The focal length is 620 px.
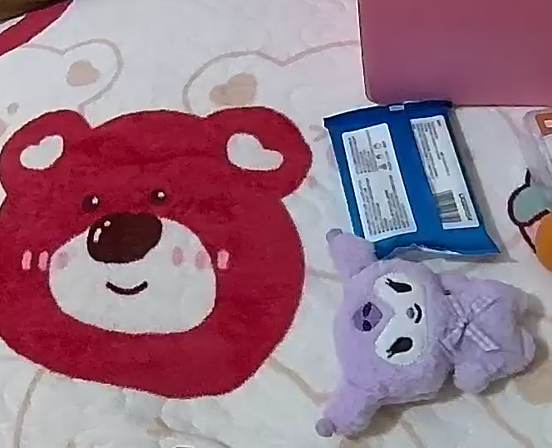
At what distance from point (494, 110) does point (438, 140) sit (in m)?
0.057

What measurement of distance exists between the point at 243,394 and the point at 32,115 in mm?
299

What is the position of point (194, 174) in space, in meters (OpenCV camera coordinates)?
(-0.055, -0.033, 0.410)

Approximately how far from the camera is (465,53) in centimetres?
36.0

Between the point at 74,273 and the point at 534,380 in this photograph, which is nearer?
the point at 534,380

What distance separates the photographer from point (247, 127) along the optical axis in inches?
16.75

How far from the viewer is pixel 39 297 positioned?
37.8 cm

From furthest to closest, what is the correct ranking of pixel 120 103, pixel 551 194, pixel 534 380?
pixel 120 103 > pixel 551 194 > pixel 534 380

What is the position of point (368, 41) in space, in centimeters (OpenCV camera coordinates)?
(5.2, -11.1, 36.0)

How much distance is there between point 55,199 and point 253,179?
144 millimetres

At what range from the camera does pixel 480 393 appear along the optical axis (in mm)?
297

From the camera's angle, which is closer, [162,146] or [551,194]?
[551,194]

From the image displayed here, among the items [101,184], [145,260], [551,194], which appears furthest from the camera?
[101,184]

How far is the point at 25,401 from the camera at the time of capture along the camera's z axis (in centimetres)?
33.9

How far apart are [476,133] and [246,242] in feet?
0.545

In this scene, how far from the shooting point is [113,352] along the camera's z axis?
34.8 cm

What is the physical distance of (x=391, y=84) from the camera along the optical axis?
15.40 inches

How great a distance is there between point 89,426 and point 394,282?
0.609 ft

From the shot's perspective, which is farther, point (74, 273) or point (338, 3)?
point (338, 3)

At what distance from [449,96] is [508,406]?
0.680 feet

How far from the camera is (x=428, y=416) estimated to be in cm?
29.5

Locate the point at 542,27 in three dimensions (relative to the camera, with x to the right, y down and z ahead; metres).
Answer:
(0.151, -0.121, 0.331)

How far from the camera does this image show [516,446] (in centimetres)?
27.7
